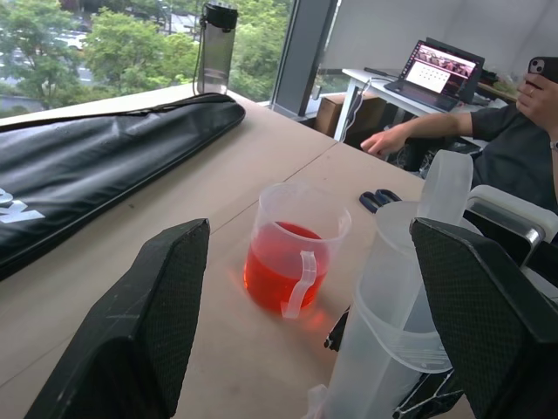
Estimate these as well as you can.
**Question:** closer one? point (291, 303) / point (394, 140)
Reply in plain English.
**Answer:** Point (291, 303) is closer to the camera.

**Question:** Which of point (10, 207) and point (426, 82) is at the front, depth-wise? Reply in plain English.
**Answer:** Point (10, 207), it seems.

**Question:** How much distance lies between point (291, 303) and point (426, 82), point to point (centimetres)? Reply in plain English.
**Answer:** About 147.9 centimeters.

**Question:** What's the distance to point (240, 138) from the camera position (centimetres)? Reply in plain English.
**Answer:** I'd say 62.4 centimeters.

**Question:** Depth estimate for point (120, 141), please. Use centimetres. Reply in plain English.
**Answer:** I'd say 45.5 centimeters.

